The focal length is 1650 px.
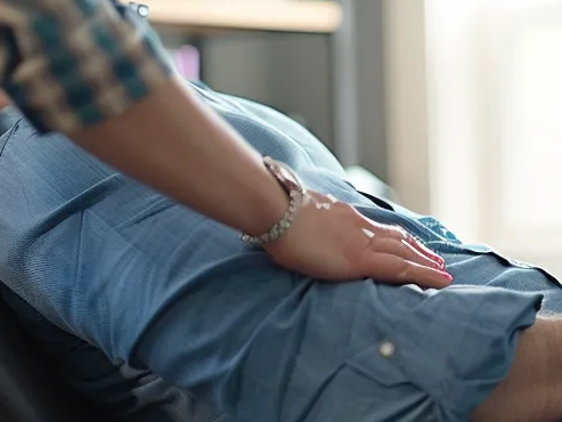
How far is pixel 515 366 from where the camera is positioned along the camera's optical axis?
1.26 m

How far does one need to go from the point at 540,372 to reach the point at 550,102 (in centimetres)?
217

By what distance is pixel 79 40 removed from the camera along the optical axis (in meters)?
0.87

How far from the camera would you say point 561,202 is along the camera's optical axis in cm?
337

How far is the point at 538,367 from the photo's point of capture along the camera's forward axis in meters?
1.27

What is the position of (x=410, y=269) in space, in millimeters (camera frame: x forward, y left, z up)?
(1299, -102, -46)

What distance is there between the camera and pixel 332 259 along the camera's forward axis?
4.10 ft

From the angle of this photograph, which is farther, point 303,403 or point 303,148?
point 303,148

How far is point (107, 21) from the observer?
888 millimetres

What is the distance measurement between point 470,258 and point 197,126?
0.64 m

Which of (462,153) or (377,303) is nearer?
(377,303)

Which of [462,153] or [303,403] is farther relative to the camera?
[462,153]

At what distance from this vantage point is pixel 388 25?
3309mm

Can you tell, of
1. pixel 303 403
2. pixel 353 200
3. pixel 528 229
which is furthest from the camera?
pixel 528 229

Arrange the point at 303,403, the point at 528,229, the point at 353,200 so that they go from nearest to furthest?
the point at 303,403 → the point at 353,200 → the point at 528,229

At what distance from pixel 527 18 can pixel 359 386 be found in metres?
2.32

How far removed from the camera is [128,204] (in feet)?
4.40

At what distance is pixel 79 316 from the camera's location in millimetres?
1365

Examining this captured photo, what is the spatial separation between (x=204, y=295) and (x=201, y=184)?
276mm

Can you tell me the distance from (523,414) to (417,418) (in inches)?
4.6

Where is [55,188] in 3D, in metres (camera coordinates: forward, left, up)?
(1.39, 0.19, 0.02)

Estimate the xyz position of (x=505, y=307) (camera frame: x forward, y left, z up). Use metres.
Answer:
(1.25, -0.17, -0.07)

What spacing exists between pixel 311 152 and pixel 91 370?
37 cm
